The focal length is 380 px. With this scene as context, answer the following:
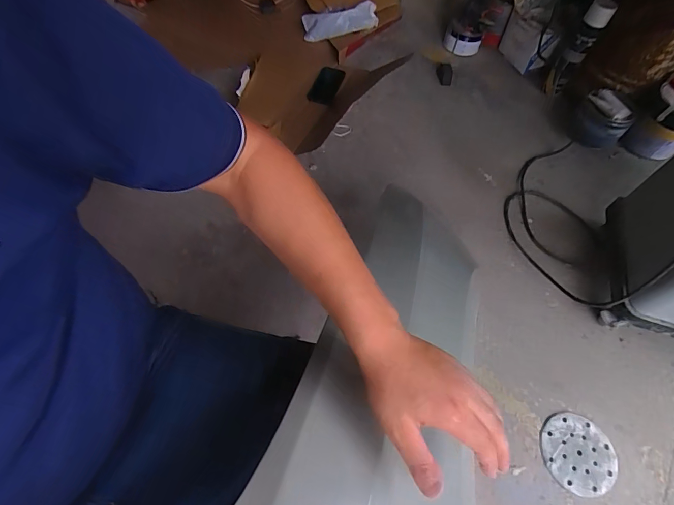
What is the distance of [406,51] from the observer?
1.05 meters

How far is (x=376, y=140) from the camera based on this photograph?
3.295 ft

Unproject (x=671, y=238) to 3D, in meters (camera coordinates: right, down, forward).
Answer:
(0.643, -0.028, 0.724)

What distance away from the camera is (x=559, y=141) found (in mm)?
1001

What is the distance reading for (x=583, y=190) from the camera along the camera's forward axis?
0.94 metres

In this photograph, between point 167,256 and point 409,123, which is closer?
point 167,256

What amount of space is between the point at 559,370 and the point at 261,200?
74.9cm

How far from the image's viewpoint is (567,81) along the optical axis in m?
1.01

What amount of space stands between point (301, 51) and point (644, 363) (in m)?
1.14

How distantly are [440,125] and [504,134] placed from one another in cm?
17.9

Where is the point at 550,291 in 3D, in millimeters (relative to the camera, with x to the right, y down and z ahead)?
(484, 90, 855)

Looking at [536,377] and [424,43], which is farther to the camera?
[424,43]

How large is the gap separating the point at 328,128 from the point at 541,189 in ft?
1.88

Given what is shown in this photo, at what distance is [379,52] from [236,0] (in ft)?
1.38

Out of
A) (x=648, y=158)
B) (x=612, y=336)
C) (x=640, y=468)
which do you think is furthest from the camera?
(x=648, y=158)

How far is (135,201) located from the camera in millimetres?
875

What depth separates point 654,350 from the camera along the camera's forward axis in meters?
0.80

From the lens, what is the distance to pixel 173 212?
87.9 centimetres

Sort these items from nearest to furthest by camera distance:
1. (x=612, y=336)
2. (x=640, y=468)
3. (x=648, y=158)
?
(x=640, y=468)
(x=612, y=336)
(x=648, y=158)

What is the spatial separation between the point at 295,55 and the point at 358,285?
962mm

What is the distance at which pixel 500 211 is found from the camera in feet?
3.05

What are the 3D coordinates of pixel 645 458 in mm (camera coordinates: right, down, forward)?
(576, 384, 702)
